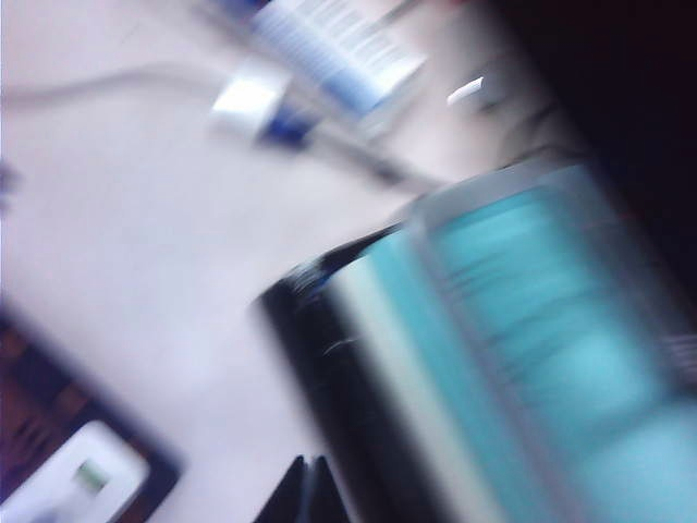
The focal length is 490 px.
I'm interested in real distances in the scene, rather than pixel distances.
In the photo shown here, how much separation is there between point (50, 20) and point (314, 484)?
0.422 m

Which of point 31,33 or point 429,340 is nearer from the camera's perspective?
point 429,340

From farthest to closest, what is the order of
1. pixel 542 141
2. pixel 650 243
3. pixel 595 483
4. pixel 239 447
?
pixel 542 141 → pixel 650 243 → pixel 239 447 → pixel 595 483

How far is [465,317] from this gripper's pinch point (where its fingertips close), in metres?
0.192

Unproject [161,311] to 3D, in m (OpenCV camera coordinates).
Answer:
(-0.124, 0.033, 0.320)

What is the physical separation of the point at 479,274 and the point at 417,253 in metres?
0.044

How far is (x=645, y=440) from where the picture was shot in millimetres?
290

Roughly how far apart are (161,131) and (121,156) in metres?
0.036

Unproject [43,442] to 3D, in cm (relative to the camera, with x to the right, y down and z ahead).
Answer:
(-15.4, 9.0, 24.5)

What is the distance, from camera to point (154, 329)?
0.315 metres

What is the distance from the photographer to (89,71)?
36.6 cm

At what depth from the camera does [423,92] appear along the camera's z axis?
0.481 meters

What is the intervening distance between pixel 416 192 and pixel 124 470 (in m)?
0.310

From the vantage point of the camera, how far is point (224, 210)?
0.362 meters

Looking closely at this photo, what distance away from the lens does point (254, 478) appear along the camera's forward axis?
302 millimetres

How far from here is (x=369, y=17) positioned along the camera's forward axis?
456 millimetres

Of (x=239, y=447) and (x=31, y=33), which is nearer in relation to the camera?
(x=239, y=447)

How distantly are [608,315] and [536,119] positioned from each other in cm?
20.9

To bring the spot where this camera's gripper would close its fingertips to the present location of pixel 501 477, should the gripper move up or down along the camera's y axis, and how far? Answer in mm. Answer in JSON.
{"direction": "down", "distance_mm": 75}

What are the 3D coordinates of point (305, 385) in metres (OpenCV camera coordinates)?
(-0.032, 0.081, 0.322)

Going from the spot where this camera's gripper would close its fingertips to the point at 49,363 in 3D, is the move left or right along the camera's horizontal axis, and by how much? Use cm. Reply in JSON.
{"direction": "left", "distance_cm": 15.0}

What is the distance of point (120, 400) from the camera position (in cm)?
29.3

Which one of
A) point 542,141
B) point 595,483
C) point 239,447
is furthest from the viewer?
point 542,141

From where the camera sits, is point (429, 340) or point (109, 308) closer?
point (429, 340)

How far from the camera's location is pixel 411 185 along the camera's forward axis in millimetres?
432

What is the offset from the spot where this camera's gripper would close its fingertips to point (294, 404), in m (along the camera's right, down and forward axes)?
(-0.031, 0.058, 0.231)

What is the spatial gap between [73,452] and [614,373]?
0.944 feet
